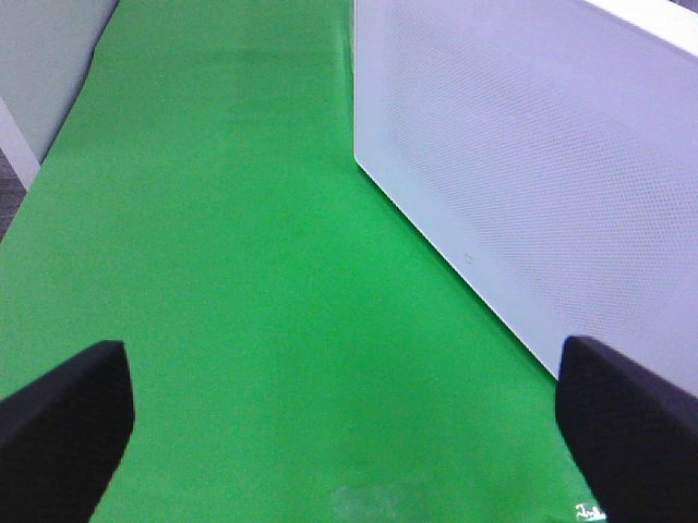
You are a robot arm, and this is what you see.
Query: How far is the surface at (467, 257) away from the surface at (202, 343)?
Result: 8.4 inches
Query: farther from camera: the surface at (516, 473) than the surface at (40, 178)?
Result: No
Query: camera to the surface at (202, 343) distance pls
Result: 16.1 inches
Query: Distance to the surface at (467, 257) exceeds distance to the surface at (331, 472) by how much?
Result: 3.2 inches
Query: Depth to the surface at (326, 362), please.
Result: 15.5 inches
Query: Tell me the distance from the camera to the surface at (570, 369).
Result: 4.5 inches
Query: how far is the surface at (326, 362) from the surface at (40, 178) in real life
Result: 14.6 inches
